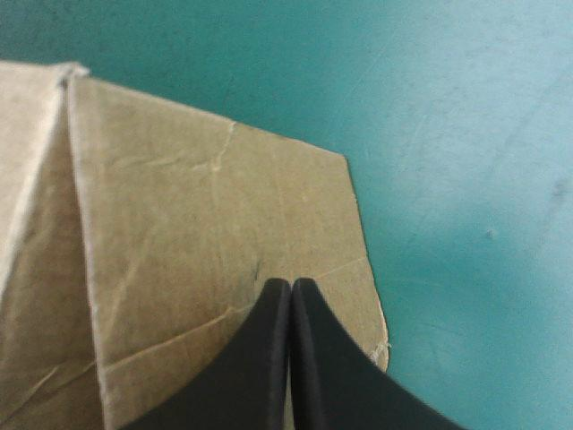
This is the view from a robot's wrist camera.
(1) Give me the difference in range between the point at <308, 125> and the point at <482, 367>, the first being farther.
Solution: 0.045 m
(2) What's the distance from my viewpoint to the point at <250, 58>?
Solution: 0.283 m
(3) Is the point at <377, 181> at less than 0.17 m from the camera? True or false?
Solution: False
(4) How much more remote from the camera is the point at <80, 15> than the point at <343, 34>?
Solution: 0.070 m
